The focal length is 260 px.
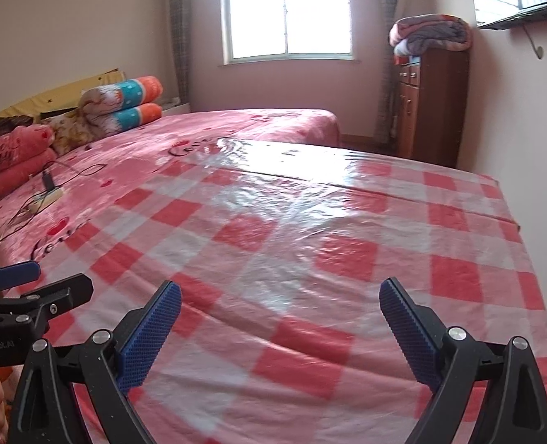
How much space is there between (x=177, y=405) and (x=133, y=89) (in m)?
2.165

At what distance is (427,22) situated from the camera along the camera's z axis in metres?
0.827

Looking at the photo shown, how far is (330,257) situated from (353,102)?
2.442 metres

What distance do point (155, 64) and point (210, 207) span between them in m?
3.059

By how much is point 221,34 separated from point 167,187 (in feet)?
9.200

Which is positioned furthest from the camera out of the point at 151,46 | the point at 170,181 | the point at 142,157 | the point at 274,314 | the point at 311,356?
the point at 151,46

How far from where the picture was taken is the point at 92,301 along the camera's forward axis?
0.196 m

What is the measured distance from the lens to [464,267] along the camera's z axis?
196 mm

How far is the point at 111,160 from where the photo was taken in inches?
37.76

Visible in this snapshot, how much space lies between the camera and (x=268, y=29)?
218.1 centimetres

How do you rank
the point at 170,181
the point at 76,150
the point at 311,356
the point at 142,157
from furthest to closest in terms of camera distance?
the point at 76,150 > the point at 142,157 > the point at 170,181 > the point at 311,356

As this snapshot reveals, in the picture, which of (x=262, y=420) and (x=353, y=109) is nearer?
(x=262, y=420)

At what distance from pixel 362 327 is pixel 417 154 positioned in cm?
145.0

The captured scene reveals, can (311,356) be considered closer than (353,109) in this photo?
Yes

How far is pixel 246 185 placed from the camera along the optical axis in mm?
365

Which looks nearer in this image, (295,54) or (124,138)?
(124,138)

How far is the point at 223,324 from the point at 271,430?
89mm

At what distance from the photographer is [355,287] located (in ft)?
0.654

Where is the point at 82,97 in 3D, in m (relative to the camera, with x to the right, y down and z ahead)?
(-1.568, -0.980, 1.448)

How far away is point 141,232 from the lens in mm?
286

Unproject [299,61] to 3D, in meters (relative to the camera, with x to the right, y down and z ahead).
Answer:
(0.250, -1.618, 2.192)

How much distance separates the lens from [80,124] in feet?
4.785

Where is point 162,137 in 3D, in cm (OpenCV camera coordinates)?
(-57.0, -42.7, 116.4)
